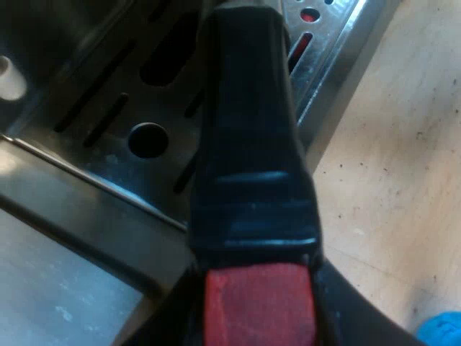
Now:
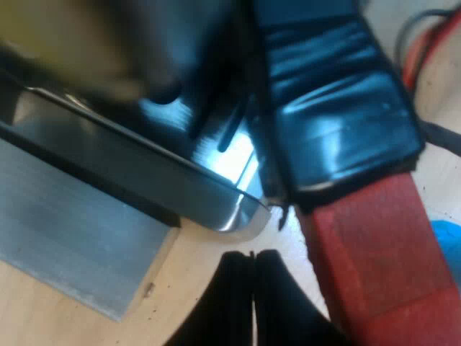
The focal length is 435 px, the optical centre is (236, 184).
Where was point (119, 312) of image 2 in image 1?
out of view
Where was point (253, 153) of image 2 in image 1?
hidden
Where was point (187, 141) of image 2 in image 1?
[175, 200]
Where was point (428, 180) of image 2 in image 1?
[442, 273]
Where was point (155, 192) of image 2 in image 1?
[135, 254]
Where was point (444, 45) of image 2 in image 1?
[442, 140]
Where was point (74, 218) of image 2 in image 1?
[39, 280]
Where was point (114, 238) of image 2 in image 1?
[80, 306]
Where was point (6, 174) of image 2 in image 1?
out of view
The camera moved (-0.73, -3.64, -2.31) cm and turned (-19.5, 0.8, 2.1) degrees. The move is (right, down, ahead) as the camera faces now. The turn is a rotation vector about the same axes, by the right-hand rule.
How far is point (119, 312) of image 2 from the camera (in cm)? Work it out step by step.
Same point in image 1: out of view, so can't triangulate
Depth by eye ≈ 20.5 cm
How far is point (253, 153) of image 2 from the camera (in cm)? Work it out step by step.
Same point in image 1: hidden, so can't triangulate
Depth by eye ≈ 20.9 cm
